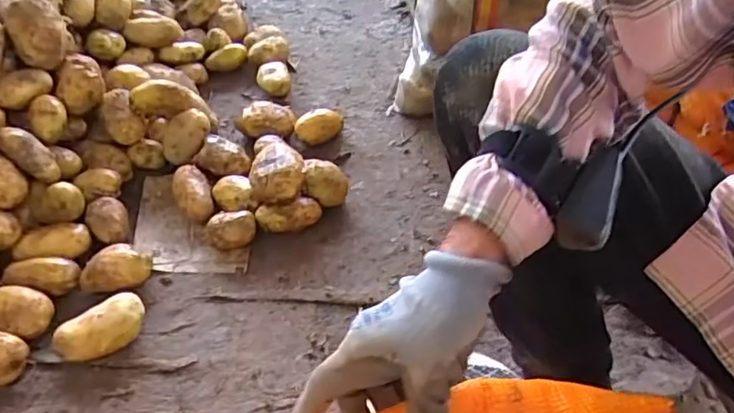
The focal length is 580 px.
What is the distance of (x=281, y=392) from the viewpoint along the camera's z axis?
69.3cm

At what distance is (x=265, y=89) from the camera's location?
1.10 metres

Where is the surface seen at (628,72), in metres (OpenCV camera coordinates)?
(0.177, -0.090, 0.390)

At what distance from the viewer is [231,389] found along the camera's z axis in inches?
27.56

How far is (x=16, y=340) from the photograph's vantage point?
0.69 meters

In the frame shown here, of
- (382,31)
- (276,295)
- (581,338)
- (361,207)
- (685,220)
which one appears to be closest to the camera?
(685,220)

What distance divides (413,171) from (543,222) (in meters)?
0.59

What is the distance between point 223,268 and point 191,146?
0.26 metres

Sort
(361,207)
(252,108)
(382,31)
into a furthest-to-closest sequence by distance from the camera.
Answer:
(382,31)
(252,108)
(361,207)

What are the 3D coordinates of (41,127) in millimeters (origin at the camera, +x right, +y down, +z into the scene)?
(-467, -113, 826)

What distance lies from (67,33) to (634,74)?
2.798ft

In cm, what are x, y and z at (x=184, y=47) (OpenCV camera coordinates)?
(-34.7, -30.2, 109.5)

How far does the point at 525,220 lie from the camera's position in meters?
0.36

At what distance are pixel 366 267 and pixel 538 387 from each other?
42.5 centimetres

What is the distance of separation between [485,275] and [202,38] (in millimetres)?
939

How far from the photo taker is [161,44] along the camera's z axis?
1.06 metres

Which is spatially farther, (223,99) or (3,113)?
(223,99)

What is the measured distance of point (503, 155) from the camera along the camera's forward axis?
0.38m

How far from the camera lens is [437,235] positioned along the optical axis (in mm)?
862

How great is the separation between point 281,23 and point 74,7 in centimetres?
46.0

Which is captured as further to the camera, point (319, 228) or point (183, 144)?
point (183, 144)

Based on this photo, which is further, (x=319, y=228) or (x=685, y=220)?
(x=319, y=228)

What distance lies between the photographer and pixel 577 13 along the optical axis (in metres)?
0.39
